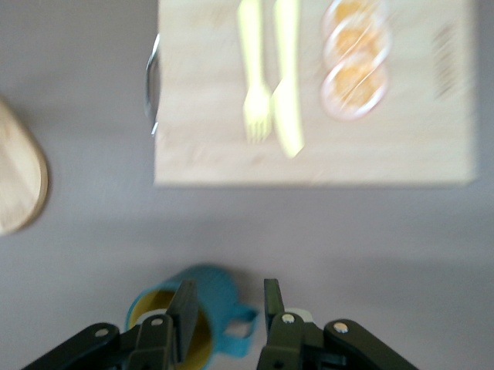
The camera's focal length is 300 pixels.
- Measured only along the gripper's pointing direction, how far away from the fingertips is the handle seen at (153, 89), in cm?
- About 21.0 cm along the axis.
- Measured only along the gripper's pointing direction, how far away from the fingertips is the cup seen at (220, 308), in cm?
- About 8.2 cm along the axis.
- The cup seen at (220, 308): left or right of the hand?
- It's left for the cup seen at (220, 308).
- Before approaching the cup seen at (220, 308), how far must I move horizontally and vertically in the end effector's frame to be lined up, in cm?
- The alignment correction needed for the cup seen at (220, 308) in the gripper's frame is 1.3 cm to the left and 5.4 cm down.
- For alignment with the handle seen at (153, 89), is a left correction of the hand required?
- yes
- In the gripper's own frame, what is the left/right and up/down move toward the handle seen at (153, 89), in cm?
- You'd move 10.1 cm to the left and 15.2 cm up.
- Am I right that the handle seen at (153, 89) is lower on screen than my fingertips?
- No.
